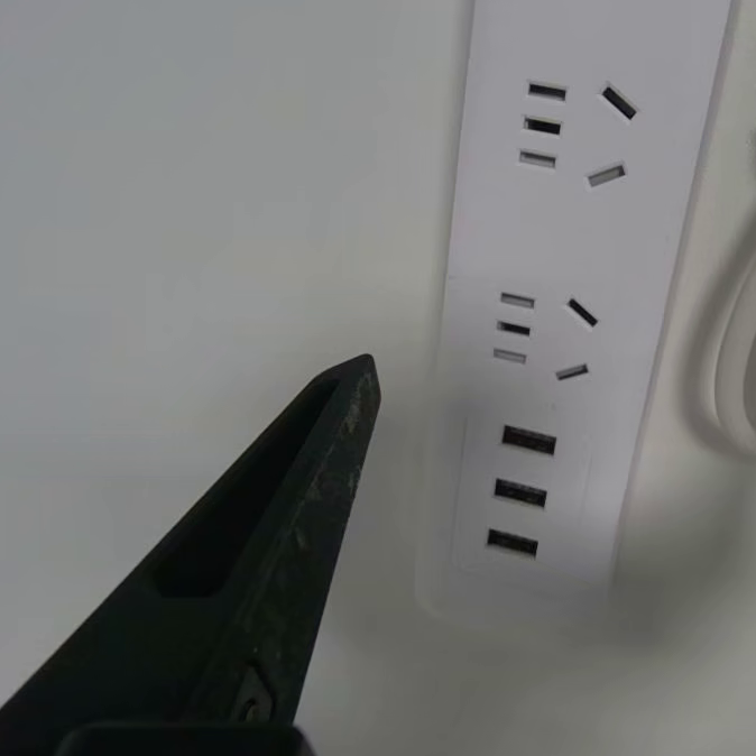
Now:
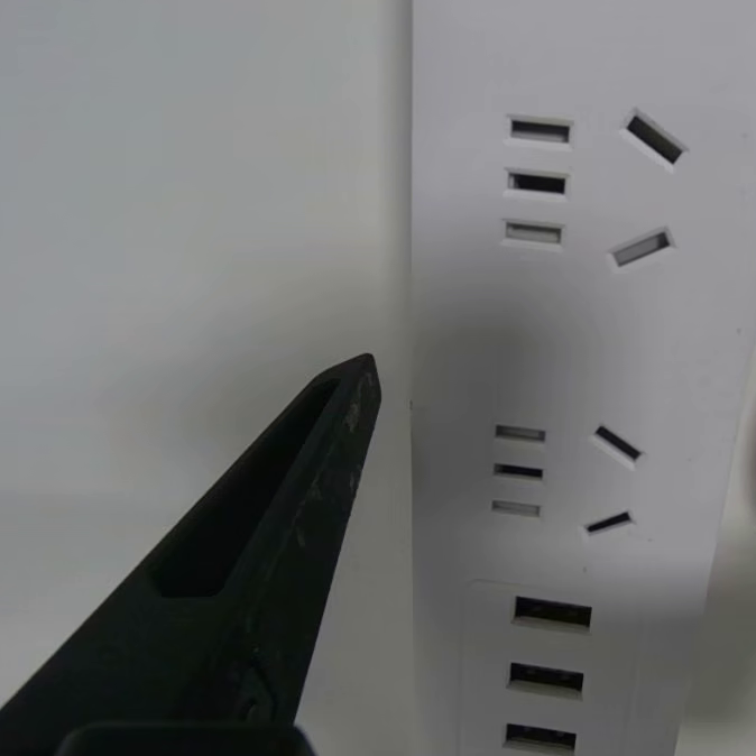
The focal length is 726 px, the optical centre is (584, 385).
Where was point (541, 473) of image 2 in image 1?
[529, 331]
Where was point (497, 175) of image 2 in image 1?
[517, 119]
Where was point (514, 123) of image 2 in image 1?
[531, 86]
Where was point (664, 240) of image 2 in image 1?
[621, 171]
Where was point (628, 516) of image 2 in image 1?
[586, 368]
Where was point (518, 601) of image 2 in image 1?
[506, 429]
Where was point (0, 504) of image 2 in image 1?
[135, 352]
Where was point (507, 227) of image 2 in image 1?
[521, 154]
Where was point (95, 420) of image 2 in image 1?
[216, 291]
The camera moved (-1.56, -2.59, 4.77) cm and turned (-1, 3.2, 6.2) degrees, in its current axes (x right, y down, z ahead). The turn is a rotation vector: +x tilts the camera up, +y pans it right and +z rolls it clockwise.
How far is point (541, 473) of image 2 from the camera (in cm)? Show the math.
Same point in image 1: (529, 331)
Lens distortion: small
Without the rotation = (529, 331) rotated by (1, -3.2, -6.2) degrees = (482, 326)
Parallax in y = 326 - 473 = -147 px
Pixels from centre = 326 - 385 = -59 px
Depth = (focal length · move down - pixels from centre · move ahead) / parallax = (726 · (-2.59) - (-59) · 4.77) / (-147) = (-1880.34 - (-281.43)) / (-147) = -1598.91 / (-147) = 10.9 cm
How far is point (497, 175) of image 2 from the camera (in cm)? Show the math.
Same point in image 1: (517, 119)
Lens distortion: small
Without the rotation = (517, 119) rotated by (1, -3.2, -6.2) degrees = (446, 114)
Parallax in y = 114 - 175 = -61 px
Pixels from centre = 114 - 385 = -271 px
Depth = (focal length · move down - pixels from centre · move ahead) / parallax = (726 · (-2.59) - (-271) · 4.77) / (-61) = (-1880.34 - (-1292.67)) / (-61) = -587.67 / (-61) = 9.6 cm
